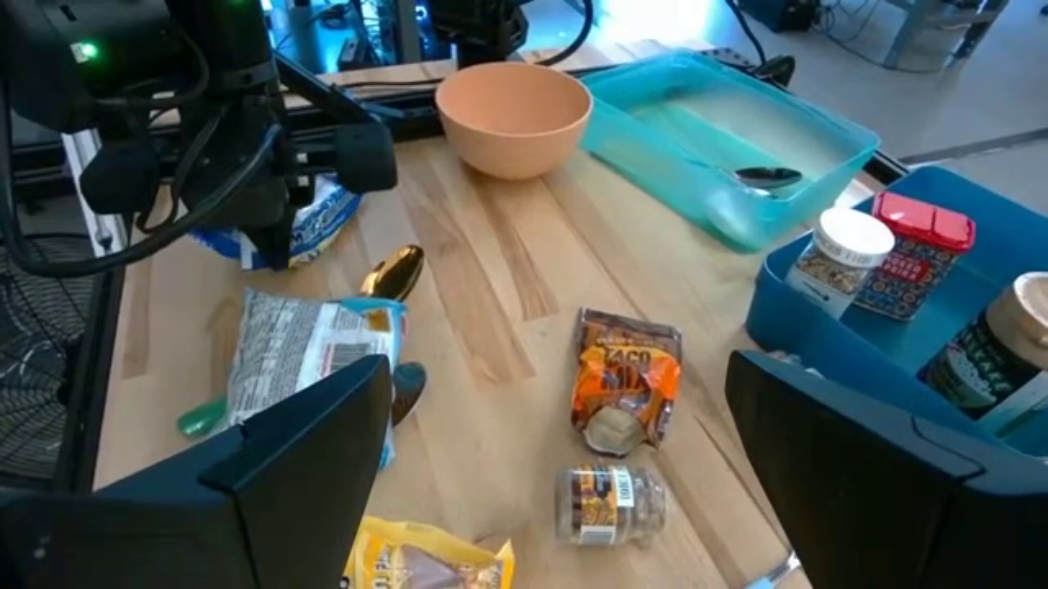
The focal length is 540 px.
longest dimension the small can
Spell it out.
Two inches
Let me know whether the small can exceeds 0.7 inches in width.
Yep
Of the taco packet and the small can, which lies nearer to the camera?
The small can
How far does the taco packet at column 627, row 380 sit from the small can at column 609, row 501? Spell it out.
Four inches
